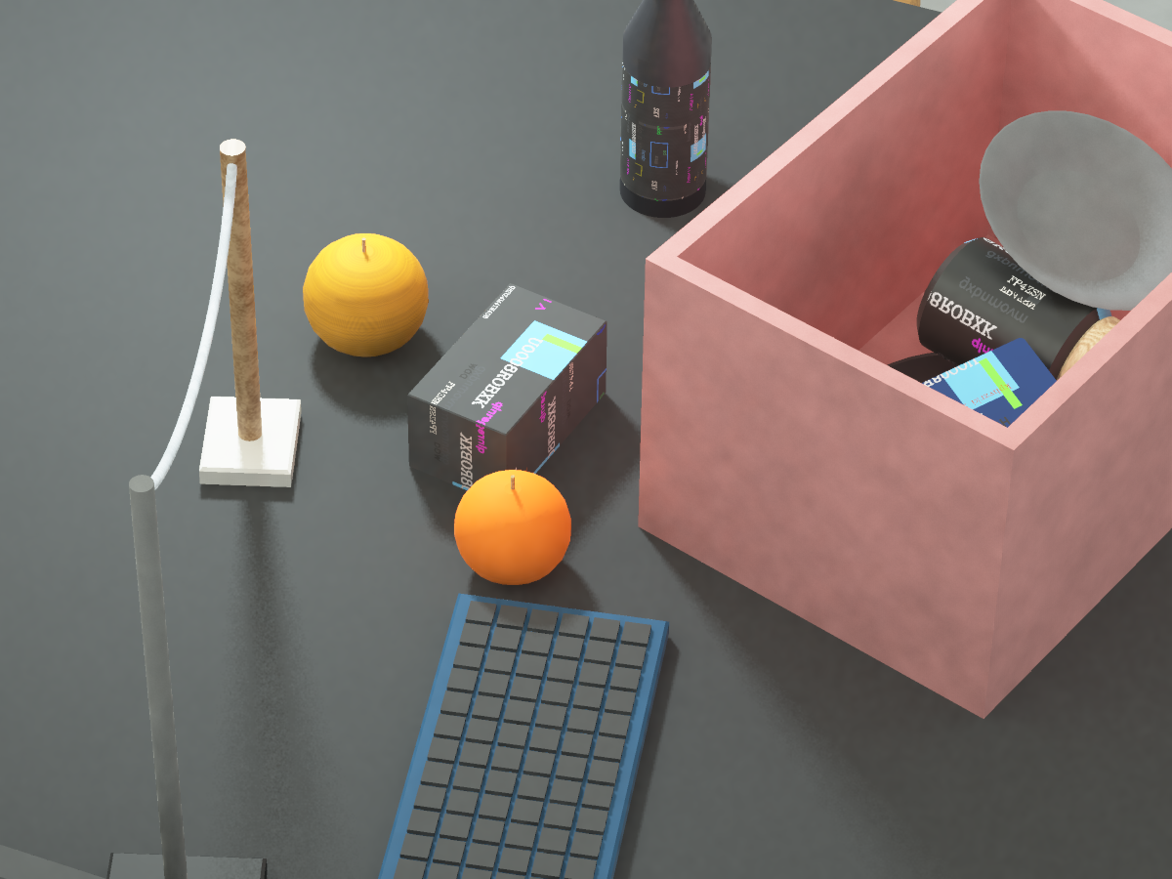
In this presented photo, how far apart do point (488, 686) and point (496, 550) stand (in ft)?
0.297

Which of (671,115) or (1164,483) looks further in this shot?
(671,115)

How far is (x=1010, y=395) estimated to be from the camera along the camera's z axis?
7.980 feet

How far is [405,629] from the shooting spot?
2495 mm

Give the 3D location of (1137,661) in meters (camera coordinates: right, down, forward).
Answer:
(0.333, 0.134, 2.482)

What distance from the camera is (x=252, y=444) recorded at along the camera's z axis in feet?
8.499

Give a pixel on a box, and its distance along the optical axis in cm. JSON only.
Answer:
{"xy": [507, 390], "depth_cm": 256.0}

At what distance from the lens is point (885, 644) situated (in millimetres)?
2467

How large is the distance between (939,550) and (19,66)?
85.2cm

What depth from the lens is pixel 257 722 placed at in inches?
95.99

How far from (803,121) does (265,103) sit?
0.375m

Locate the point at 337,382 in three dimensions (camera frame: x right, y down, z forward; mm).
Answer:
(-161, -37, 2656)

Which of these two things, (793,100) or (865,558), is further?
(793,100)

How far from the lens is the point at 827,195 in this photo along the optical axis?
2541 millimetres

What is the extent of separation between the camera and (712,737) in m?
2.433

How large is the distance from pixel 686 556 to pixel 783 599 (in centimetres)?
7.3

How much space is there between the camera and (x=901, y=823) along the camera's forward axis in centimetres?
238.5
